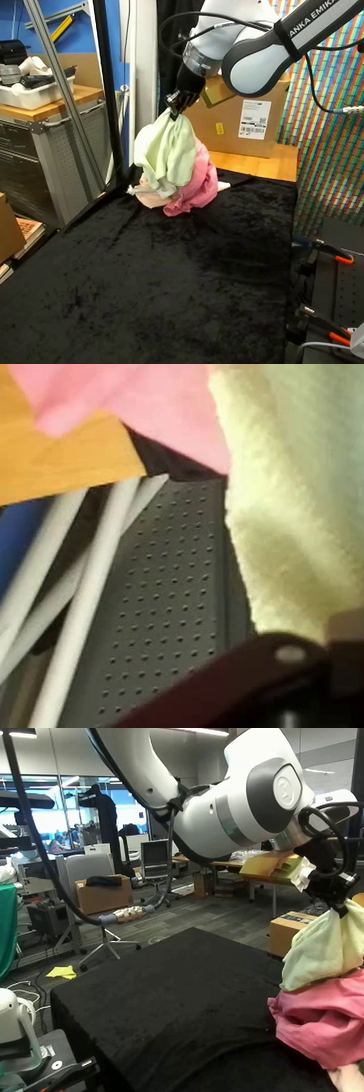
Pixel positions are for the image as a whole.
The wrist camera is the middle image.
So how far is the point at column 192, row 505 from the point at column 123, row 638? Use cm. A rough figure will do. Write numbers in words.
Twenty-two centimetres
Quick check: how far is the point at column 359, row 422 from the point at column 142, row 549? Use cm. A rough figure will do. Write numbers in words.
One hundred thirteen centimetres
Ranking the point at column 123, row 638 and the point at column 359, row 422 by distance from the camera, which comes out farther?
The point at column 123, row 638
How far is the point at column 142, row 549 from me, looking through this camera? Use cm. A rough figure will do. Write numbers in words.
One hundred twenty-seven centimetres
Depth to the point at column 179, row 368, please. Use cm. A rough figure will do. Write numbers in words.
Twenty-five centimetres
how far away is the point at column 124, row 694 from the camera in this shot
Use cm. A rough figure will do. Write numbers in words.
One hundred fourteen centimetres
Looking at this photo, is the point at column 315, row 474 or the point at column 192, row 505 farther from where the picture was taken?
The point at column 192, row 505
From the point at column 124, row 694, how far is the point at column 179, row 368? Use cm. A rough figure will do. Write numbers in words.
Ninety-three centimetres
